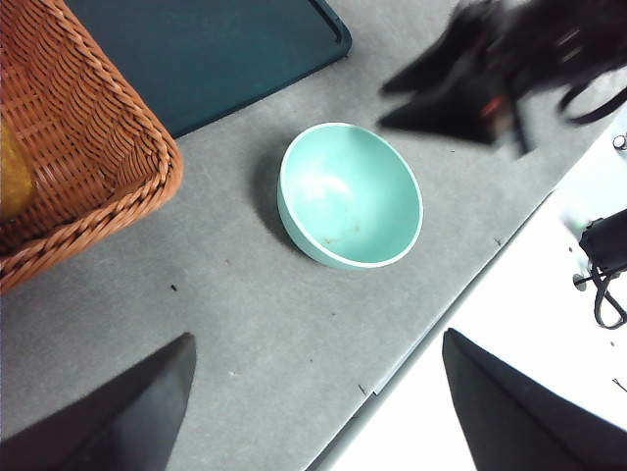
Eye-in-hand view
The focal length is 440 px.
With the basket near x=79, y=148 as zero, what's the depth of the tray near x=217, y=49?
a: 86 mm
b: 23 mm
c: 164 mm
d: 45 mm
a

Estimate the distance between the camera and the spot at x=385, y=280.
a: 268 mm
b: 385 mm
b

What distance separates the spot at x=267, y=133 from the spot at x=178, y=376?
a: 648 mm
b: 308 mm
b

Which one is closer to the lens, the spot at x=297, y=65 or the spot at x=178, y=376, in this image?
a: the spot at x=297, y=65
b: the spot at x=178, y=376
b

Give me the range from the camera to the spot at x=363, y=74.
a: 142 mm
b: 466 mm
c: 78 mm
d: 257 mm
b

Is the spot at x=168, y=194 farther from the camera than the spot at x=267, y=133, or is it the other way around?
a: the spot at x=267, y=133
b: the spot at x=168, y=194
a

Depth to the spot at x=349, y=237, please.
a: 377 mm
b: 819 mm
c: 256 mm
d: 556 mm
a

